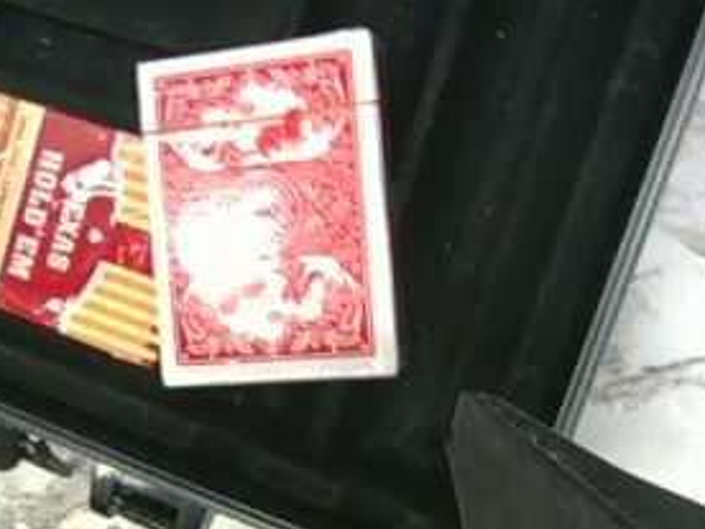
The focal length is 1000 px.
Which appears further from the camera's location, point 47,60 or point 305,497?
point 47,60

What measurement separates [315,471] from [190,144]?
0.313 feet

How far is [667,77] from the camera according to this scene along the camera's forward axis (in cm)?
25.6

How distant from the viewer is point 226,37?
0.31 meters

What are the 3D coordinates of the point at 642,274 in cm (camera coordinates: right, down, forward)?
(8.3, 0.3, 30.6)

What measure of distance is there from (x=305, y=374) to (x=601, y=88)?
0.352 ft

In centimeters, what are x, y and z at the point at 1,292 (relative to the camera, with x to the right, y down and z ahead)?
(-11.0, 0.9, 30.2)

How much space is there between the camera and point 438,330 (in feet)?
0.97

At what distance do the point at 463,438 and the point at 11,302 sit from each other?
19.8 centimetres

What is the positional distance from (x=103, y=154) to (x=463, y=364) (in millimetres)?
123

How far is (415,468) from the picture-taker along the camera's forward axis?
289mm

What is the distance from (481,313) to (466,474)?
0.15 metres

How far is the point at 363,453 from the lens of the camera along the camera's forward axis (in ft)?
0.95

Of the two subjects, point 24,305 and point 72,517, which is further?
point 72,517

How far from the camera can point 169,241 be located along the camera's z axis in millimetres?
273

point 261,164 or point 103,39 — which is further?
point 103,39

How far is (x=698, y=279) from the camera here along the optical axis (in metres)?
0.30

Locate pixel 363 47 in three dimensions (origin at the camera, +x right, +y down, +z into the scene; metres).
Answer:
(0.002, -0.056, 0.264)

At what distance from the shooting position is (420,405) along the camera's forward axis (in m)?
0.29

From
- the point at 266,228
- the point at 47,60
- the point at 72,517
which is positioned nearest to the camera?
the point at 266,228

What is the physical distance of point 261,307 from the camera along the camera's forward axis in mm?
269

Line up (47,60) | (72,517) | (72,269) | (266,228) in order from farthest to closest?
1. (72,517)
2. (47,60)
3. (72,269)
4. (266,228)

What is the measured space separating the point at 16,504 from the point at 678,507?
306mm
